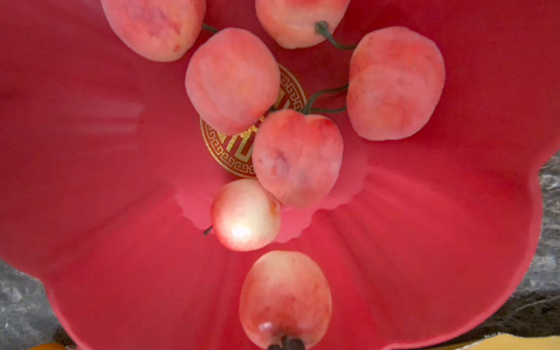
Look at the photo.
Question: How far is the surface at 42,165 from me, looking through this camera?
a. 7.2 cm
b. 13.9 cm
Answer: b. 13.9 cm

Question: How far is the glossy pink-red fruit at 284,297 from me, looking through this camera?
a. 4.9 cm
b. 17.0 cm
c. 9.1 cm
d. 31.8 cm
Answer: c. 9.1 cm

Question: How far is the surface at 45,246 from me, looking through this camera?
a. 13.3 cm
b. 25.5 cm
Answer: a. 13.3 cm

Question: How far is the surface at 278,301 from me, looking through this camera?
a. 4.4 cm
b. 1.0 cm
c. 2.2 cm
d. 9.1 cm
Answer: d. 9.1 cm

